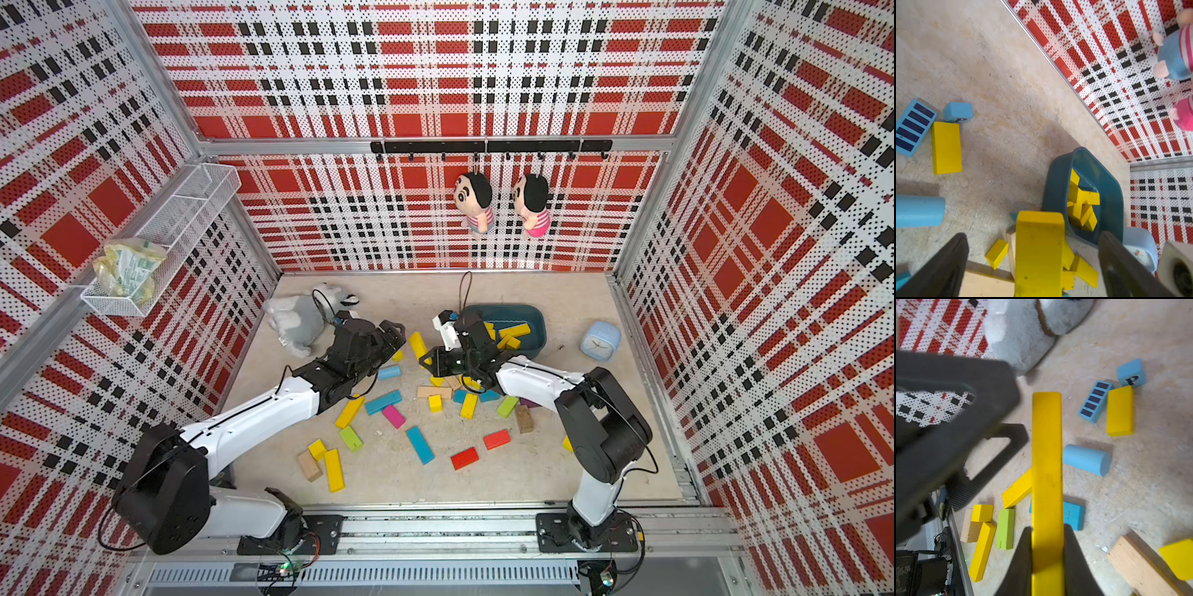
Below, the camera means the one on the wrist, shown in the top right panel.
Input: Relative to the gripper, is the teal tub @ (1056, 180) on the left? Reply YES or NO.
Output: NO
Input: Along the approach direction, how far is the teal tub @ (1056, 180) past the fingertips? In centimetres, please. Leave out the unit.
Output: 19.2
